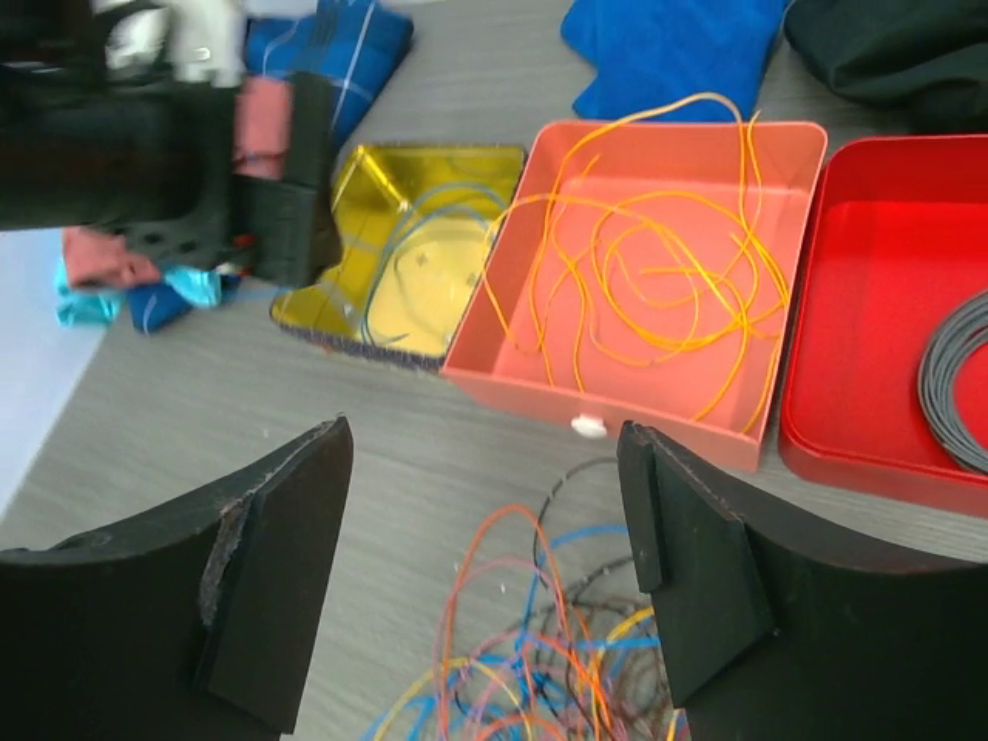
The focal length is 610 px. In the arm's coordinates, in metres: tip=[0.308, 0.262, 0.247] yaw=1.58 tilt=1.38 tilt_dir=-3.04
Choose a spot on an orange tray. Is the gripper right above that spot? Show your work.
Orange tray: pixel (633, 161)
Where the gripper would land: (654, 579)
Error right in the picture ≈ 0.024 m (as if seen from straight overhead; perspective puts the point's pixel left of the landing spot)
Error up in the picture ≈ 0.275 m
Picture right, in the arm's axes = (cos(yaw), sin(yaw)) = (cos(1.58), sin(1.58)) = (-0.009, 1.000)
Picture up, in the arm's axes = (-sin(yaw), cos(yaw)) = (-1.000, -0.009)
Move = error right × picture right + error up × picture up = 0.024 × (-0.009, 1.000) + 0.275 × (-1.000, -0.009) = (-0.275, 0.022) m
Target = tip + move = (0.308, 0.262) + (-0.275, 0.022) = (0.033, 0.284) m
Length of the move = √((-0.275)² + 0.022²) = 0.276 m
Lined up (within 0.02 m)? 0.276 ≥ 0.02, so no
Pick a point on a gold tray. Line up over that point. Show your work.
Gold tray: pixel (417, 207)
Where the gripper would land: (654, 579)
Error right in the picture ≈ -0.161 m
Error up in the picture ≈ 0.309 m
Picture right, in the arm's axes = (cos(yaw), sin(yaw)) = (cos(1.58), sin(1.58)) = (-0.009, 1.000)
Picture up, in the arm's axes = (-sin(yaw), cos(yaw)) = (-1.000, -0.009)
Move = error right × picture right + error up × picture up = -0.161 × (-0.009, 1.000) + 0.309 × (-1.000, -0.009) = (-0.308, -0.164) m
Target = tip + move = (0.308, 0.262) + (-0.308, -0.164) = (0.000, 0.098) m
Length of the move = √((-0.308)² + (-0.164)²) = 0.349 m
Lined up before moving (within 0.02 m)? 0.349 ≥ 0.02, so no
